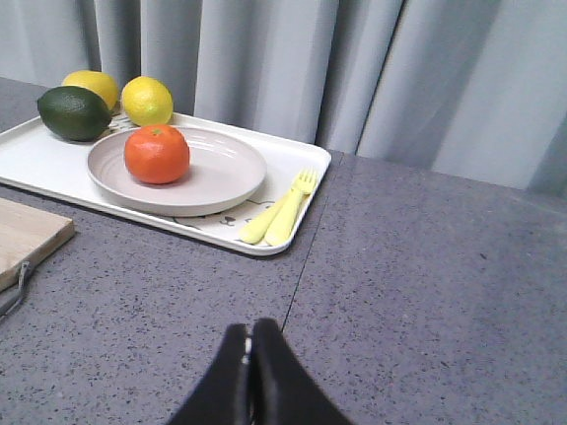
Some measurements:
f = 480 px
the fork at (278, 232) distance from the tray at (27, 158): 0.314 m
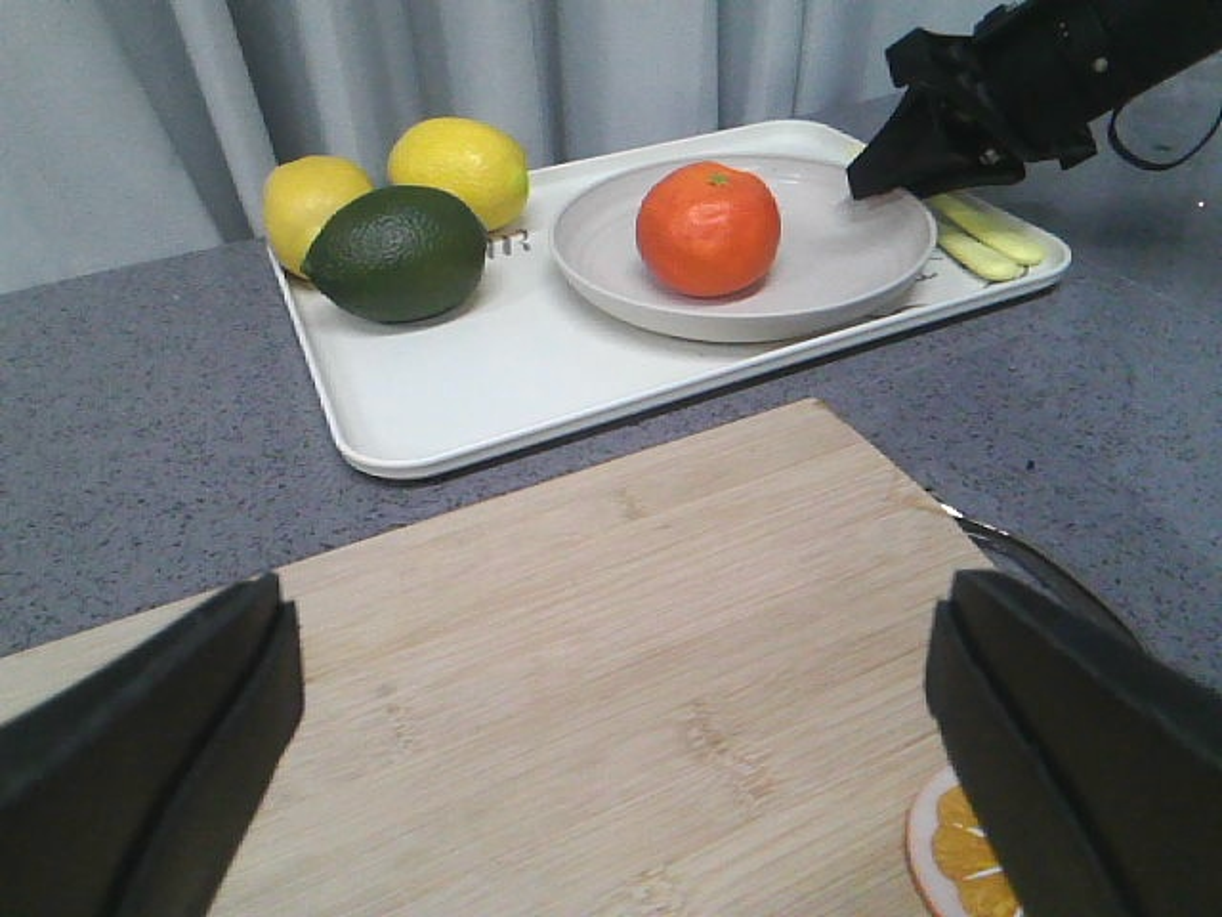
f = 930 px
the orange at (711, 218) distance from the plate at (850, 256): 0.108 m
